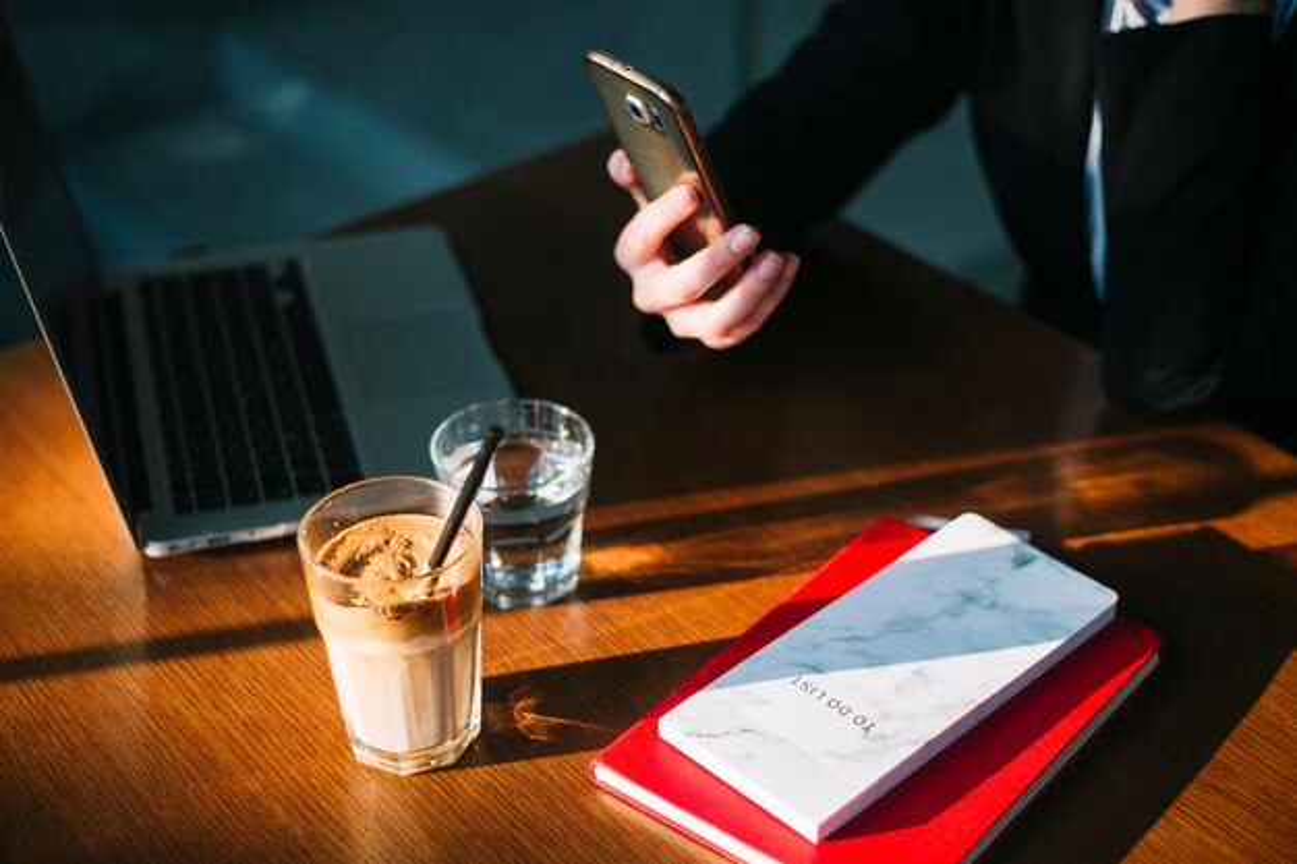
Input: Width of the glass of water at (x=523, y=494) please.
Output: 7.1 cm.
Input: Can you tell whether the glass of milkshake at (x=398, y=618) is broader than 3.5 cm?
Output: Yes.
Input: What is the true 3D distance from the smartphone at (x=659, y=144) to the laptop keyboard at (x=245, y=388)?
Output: 27.3 cm.
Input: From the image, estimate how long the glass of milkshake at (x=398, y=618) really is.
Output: 12.5 cm.
